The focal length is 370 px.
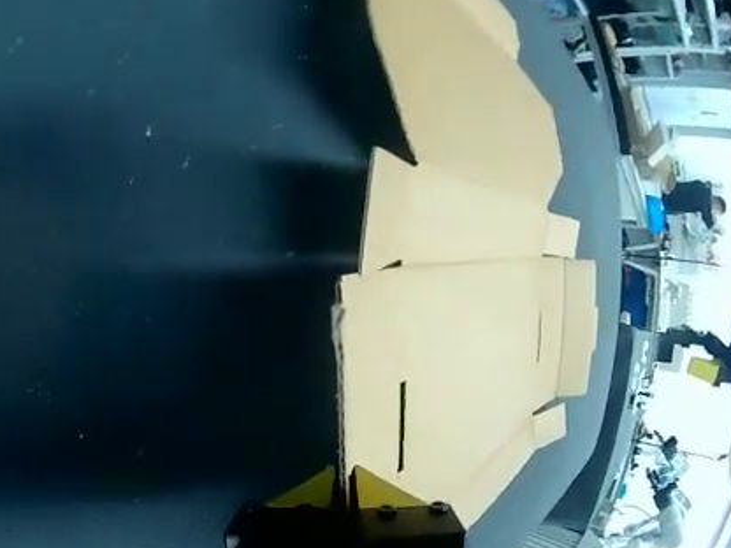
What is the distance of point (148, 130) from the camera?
3.57 inches

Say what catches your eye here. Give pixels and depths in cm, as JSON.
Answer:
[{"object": "flat box", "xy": [461, 348], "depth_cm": 18.6}]

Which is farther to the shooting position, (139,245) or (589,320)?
(589,320)

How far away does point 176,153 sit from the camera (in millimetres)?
97

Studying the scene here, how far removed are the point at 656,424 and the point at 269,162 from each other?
4.57m

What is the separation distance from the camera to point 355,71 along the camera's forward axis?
146 mm

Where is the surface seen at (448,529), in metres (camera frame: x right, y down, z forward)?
(0.019, 0.054, 0.064)

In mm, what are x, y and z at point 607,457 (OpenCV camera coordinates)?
(818, 557, 916)

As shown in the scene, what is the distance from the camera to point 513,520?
0.29m

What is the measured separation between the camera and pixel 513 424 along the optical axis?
0.25 meters

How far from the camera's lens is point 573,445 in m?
0.44

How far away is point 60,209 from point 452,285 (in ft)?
0.53

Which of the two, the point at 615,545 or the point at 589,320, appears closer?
the point at 589,320

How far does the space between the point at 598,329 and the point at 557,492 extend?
9.88 inches

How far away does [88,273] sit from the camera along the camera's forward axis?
0.08 meters

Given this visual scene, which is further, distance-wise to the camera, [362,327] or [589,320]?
[589,320]

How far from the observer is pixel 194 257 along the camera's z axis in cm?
10.2

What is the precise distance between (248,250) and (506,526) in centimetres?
35.4
